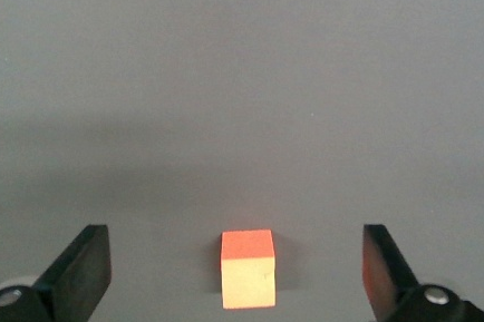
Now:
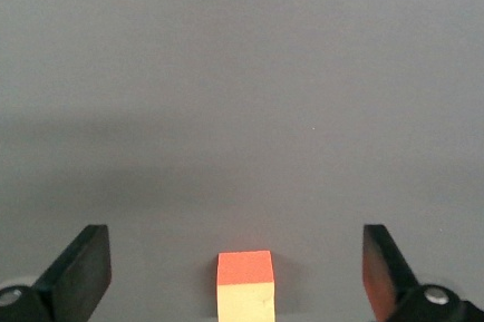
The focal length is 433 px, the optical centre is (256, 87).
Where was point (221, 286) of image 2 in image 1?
[225, 262]
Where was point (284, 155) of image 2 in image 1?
[285, 139]
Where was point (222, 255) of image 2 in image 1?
[225, 234]
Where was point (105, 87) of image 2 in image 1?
[117, 74]
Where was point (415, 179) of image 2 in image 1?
[407, 163]
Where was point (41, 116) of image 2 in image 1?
[57, 101]
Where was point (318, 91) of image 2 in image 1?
[317, 80]
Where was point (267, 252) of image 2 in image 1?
[268, 231]
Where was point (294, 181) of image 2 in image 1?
[294, 164]
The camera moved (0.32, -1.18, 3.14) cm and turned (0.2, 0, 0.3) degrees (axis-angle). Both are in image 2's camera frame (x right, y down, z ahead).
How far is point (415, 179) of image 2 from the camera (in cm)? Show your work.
Match in image 1: (407, 163)
Lens distortion: small
With the camera's turn undone = (407, 163) rotated by (-0.2, 0, -0.3) degrees = (407, 164)
Disparity in y = 164 − 179 = -15 px
Pixels from centre = 164 − 87 = 77 px
Depth = (focal length × move down − pixels from centre × move ahead) / disparity = (433 × (-1.18) − 77 × 3.14) / (-15) = (-510.94 − 241.78) / (-15) = -752.72 / (-15) = 50.2 cm
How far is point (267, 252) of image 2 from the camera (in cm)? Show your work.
Match in image 1: (268, 231)
Lens distortion: small
With the camera's turn undone = (268, 231) rotated by (-0.2, 0, -0.3) degrees = (269, 233)
Disparity in y = 233 − 252 = -19 px
Pixels from centre = 233 − 87 = 146 px
Depth = (focal length × move down − pixels from centre × move ahead) / disparity = (433 × (-1.18) − 146 × 3.14) / (-19) = (-510.94 − 458.44) / (-19) = -969.38 / (-19) = 51.0 cm
